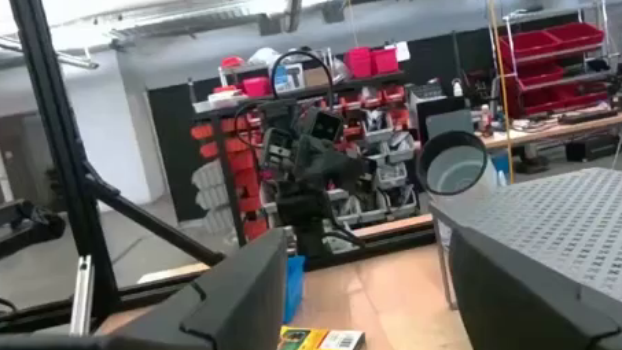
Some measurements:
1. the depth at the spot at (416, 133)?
roughly 241.2cm
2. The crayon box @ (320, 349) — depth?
roughly 49.5cm
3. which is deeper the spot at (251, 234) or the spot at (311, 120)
the spot at (251, 234)
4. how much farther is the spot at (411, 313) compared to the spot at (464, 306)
roughly 45.9cm
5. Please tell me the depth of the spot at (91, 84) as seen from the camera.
roughly 486.7cm
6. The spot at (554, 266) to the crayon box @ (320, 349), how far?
roughly 28.7cm
